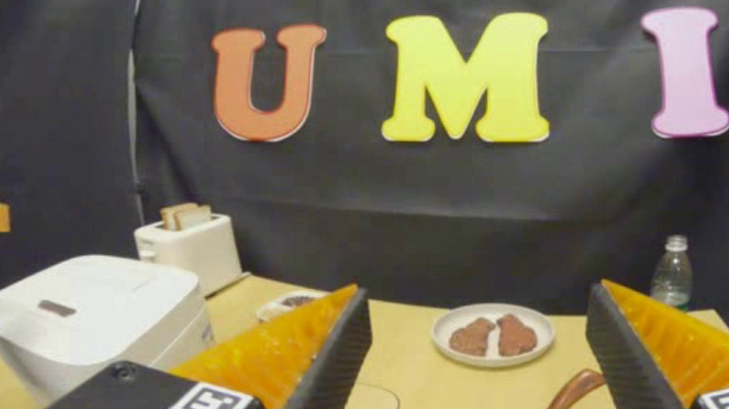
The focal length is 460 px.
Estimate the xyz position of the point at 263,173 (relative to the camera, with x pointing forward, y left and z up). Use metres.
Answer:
(1.089, 0.253, 0.077)

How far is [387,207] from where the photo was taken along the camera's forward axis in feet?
3.25

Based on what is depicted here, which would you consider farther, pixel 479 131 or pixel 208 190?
pixel 208 190

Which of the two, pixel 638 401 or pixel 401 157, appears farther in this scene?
pixel 401 157

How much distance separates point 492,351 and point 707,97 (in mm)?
694

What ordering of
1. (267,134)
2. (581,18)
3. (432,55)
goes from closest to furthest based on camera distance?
(581,18) < (432,55) < (267,134)

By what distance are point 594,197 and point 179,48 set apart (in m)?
1.14

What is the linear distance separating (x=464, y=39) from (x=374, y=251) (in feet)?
1.88

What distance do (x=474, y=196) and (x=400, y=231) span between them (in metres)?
0.19

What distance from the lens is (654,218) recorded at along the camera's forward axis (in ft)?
2.52

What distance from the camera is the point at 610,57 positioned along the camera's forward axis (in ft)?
2.44

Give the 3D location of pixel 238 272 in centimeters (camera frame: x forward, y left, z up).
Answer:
(102.4, 30.4, -19.1)

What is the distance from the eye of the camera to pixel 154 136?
47.39 inches

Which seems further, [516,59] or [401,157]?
[401,157]

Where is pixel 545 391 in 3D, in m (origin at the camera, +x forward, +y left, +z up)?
(0.558, -0.234, -0.322)

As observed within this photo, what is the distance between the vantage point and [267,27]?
3.374 ft

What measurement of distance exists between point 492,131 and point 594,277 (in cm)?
41.8

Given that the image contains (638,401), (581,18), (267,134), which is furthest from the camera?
(267,134)

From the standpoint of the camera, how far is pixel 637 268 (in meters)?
0.80

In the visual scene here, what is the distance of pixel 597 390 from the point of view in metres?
0.54

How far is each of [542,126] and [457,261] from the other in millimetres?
377

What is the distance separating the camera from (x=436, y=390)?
0.60 meters

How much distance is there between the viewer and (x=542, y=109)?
0.83 metres
